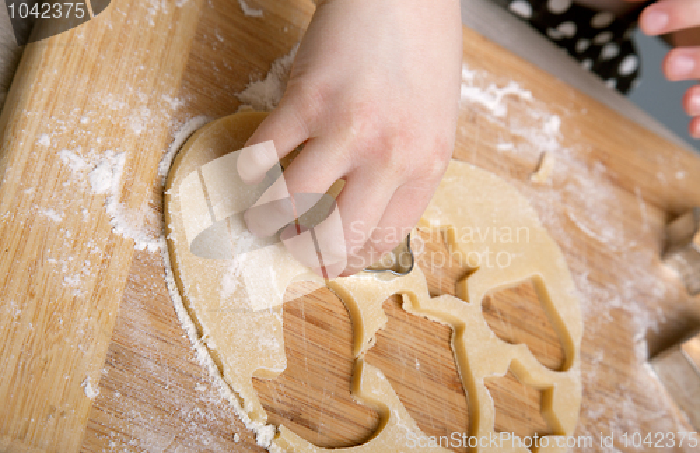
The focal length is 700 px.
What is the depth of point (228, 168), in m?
0.291
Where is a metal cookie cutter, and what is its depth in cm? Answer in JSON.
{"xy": [395, 260], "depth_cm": 31.0}
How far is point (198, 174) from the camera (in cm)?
28.8
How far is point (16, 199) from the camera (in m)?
0.268
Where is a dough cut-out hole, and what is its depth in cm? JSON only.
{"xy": [318, 375], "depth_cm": 29.3}
